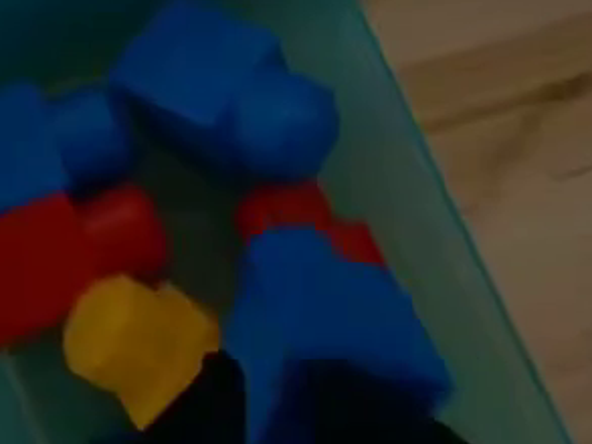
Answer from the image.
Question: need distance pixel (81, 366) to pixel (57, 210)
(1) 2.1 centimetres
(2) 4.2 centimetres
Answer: 2

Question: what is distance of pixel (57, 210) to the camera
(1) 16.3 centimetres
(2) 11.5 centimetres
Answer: 1

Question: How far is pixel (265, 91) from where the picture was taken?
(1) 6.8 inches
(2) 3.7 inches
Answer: 1

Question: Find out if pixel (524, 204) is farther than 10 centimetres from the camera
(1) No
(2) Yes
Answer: 2

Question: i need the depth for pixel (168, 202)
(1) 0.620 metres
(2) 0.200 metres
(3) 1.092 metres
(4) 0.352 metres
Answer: 2

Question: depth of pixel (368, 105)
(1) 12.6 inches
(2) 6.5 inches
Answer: 2

